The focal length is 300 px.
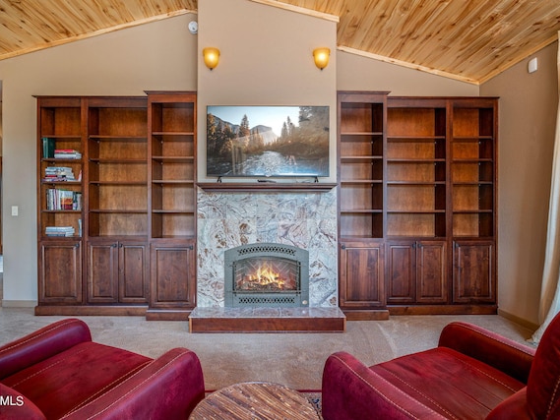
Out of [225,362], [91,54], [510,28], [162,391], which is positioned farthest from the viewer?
[91,54]

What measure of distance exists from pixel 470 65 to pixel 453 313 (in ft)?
10.1

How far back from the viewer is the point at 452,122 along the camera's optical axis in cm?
380

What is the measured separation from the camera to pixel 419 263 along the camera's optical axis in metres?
3.73

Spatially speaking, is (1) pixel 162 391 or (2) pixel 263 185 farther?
(2) pixel 263 185

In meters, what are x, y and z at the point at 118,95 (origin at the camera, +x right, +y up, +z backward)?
(-2.06, 1.45, -3.68)

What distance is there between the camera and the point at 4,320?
3.30 meters

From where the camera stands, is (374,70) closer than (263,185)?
No

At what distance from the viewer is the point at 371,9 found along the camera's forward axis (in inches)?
125

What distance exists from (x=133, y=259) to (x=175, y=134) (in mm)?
1617

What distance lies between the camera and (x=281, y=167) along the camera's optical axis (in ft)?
11.1

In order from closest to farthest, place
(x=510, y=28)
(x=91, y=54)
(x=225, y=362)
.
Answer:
(x=225, y=362), (x=510, y=28), (x=91, y=54)

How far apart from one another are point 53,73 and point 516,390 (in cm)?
538

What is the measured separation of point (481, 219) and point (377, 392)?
3727mm

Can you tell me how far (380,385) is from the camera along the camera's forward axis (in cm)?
121

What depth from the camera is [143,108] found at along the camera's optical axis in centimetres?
379

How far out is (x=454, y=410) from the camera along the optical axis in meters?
1.25

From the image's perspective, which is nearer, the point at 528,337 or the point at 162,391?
the point at 162,391

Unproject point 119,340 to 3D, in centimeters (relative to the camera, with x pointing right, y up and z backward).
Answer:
(-159, -129, -285)

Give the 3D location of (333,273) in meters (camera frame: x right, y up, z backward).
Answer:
(0.62, -0.75, -3.50)

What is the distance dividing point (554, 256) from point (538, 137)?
1.28 meters

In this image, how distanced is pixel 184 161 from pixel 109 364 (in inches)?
112

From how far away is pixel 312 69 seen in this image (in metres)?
3.48
